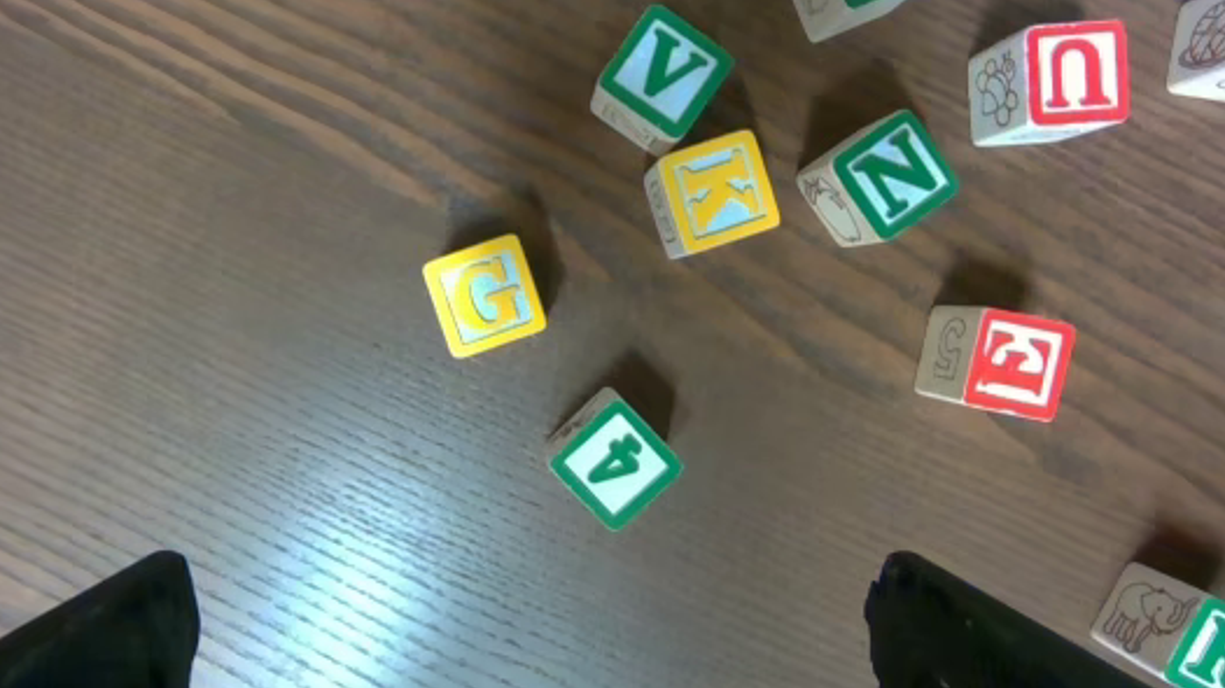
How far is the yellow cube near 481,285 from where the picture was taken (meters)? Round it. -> I'd say 0.22 meters.
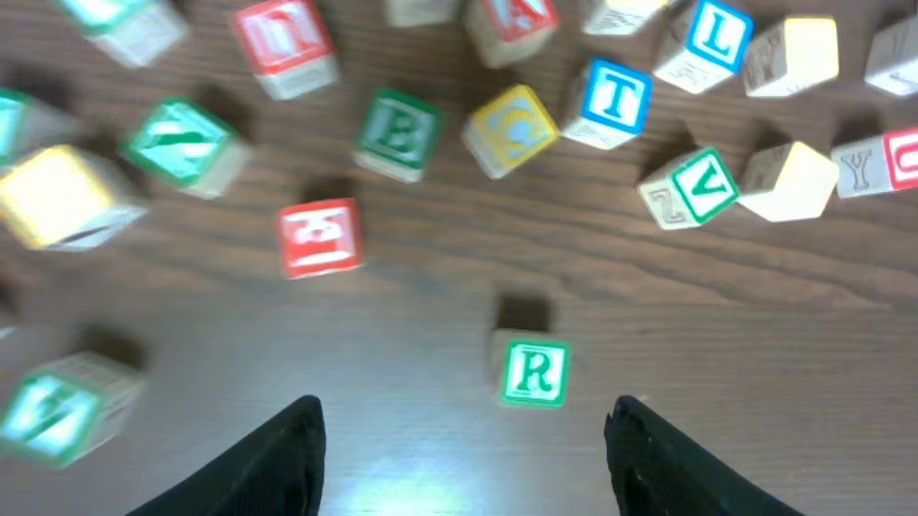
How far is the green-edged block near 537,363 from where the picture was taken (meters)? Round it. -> I'd say 0.21 meters.
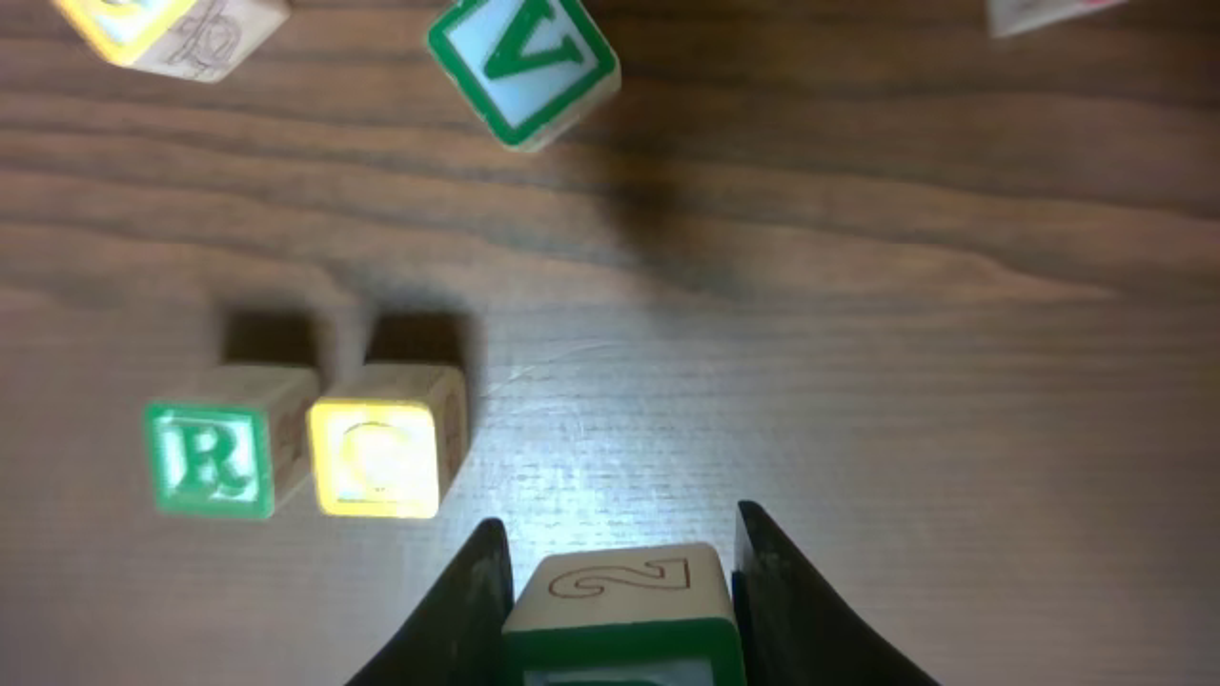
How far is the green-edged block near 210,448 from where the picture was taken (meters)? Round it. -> I'd say 0.15 meters.
